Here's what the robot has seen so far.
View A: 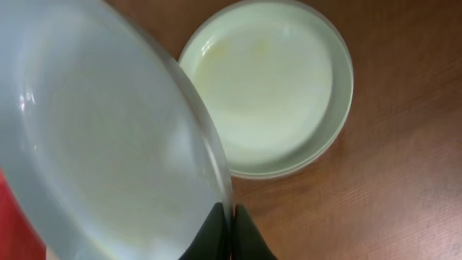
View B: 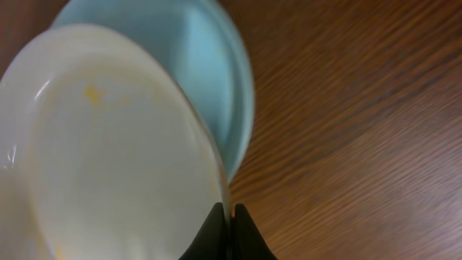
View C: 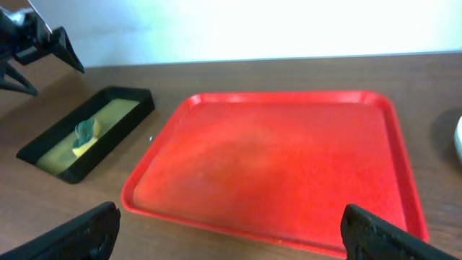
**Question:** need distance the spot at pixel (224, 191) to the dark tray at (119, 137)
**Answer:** Around 11.2 inches.

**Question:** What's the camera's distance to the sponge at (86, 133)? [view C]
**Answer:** Looks like 20.2 inches.

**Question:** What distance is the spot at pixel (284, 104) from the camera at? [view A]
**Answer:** The spot at pixel (284, 104) sits about 9.7 inches away.

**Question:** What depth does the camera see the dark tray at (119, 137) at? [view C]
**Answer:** 19.8 inches, roughly.

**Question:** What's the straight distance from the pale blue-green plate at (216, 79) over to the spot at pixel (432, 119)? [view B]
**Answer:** About 5.2 inches apart.

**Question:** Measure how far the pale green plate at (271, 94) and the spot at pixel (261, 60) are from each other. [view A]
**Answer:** The distance is about 1.5 inches.

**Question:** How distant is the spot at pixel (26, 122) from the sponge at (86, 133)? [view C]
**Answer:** Around 13.6 inches, point to point.

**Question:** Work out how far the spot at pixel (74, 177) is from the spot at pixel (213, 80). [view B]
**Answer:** My estimate is 4.3 inches.

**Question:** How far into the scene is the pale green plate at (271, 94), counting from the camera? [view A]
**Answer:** 9.9 inches or so.

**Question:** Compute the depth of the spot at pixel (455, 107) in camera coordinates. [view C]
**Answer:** It's roughly 14.8 inches from the lens.

